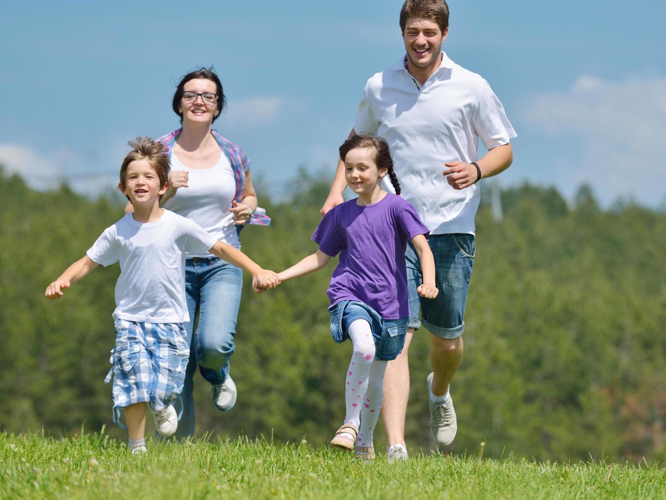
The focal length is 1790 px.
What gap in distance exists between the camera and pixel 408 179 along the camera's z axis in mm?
12386

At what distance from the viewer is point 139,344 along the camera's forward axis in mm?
11785

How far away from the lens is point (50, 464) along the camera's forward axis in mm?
9936

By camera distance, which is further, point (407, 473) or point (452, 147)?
point (452, 147)

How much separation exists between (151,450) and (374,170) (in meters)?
2.29

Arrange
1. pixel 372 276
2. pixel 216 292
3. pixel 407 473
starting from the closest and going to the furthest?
pixel 407 473
pixel 372 276
pixel 216 292

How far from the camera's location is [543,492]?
8.53 meters

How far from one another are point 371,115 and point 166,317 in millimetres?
2225

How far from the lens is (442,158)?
12.3 meters

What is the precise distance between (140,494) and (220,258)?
6121 mm

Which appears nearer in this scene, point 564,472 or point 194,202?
point 564,472

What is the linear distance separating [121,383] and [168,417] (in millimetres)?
874

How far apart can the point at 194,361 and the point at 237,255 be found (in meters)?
1.89

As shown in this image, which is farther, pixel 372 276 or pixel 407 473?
pixel 372 276

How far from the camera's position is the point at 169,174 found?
12675 mm

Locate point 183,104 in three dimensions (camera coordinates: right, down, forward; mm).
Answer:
(-1118, -1086, 13432)

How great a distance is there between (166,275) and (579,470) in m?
3.17

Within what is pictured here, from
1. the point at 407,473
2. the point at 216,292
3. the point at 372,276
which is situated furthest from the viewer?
the point at 216,292

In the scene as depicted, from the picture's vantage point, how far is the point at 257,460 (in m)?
10.2

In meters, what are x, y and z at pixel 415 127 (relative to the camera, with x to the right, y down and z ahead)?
(0.56, -0.84, 12.32)

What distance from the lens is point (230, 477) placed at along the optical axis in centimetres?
895

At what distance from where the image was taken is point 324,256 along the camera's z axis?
11931 mm

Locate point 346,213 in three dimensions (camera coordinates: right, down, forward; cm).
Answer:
(9, -24, 1173)
